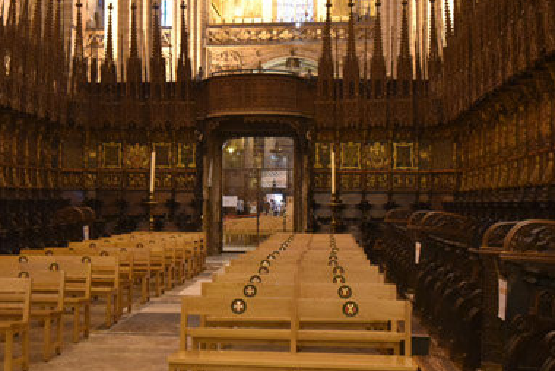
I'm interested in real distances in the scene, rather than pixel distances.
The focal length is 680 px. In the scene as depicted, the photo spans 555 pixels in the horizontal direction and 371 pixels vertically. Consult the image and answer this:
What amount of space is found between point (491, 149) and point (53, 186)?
961 centimetres

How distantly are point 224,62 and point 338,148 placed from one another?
75.5 ft

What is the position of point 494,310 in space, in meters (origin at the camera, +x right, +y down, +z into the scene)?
(1.17, 0.68, 3.71)

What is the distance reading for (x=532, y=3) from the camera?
333 inches

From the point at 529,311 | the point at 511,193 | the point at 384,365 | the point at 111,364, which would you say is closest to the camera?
the point at 529,311

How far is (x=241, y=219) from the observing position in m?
22.5

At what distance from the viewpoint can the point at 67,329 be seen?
24.3ft

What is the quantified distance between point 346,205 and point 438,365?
11.8 meters

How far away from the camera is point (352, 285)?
16.1ft

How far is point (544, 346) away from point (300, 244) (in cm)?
680

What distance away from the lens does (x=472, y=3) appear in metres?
12.0

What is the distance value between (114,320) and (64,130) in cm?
907

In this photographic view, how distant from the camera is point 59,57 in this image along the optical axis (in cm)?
1522

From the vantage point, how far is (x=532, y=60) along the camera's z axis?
8340 mm

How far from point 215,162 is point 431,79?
5399mm

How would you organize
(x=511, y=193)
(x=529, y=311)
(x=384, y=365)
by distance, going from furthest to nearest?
(x=511, y=193), (x=384, y=365), (x=529, y=311)

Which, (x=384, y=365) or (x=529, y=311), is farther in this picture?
(x=384, y=365)

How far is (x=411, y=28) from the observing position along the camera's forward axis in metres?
26.6

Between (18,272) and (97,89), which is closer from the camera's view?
(18,272)

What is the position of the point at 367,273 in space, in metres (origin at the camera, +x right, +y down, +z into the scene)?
(0.81, 0.79, 6.14)

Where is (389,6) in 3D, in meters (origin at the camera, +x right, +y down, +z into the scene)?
(5.45, -8.74, 33.27)

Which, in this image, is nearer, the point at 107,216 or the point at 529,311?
the point at 529,311

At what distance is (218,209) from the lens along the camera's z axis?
16886mm
